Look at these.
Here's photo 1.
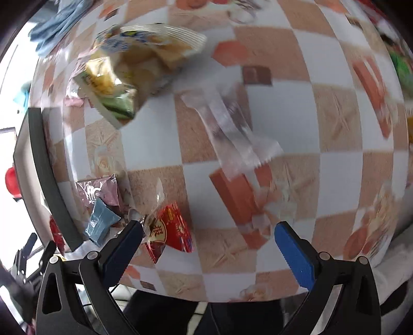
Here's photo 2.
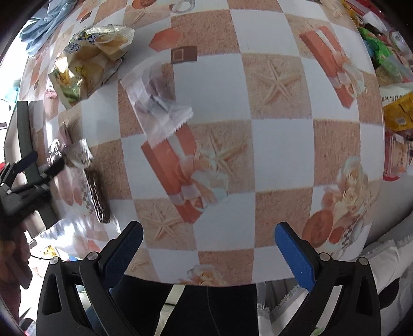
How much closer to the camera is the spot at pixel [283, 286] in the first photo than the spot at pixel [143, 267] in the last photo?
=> 1.3 in
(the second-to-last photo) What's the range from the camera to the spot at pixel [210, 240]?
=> 6.5 in
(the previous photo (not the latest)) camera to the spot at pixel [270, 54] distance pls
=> 4.2 in
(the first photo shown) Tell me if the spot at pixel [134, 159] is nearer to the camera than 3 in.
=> no
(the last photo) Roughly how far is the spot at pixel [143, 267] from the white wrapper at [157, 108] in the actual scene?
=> 8.9 in
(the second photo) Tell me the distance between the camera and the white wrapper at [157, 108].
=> 5.5 in
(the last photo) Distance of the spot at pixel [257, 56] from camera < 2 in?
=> no
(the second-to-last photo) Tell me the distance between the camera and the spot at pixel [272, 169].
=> 5.3 in
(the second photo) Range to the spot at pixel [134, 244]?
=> 3.4 in
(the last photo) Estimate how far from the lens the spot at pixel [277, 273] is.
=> 7.3 in
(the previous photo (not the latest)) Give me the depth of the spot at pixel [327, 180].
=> 5.1 in
